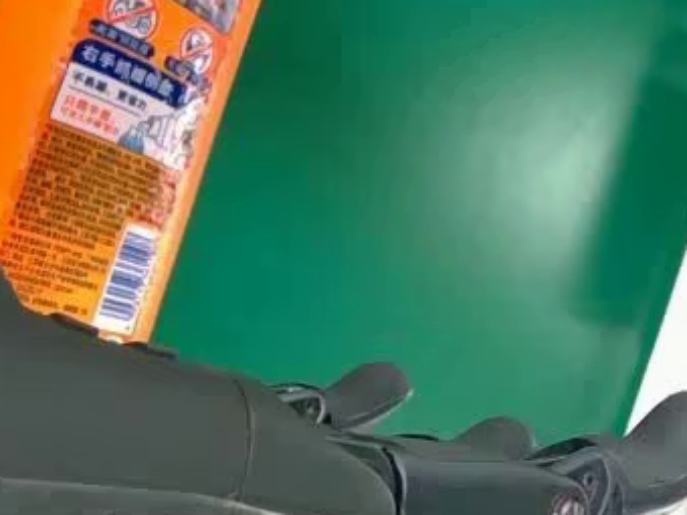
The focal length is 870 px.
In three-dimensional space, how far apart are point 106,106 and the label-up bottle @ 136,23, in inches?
approximately 1.1 inches
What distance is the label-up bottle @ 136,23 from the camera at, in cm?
approximately 28.2 centimetres
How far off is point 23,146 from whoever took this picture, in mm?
approximately 269 millimetres
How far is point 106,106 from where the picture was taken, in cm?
approximately 28.0 centimetres
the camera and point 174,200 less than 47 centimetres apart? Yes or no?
yes
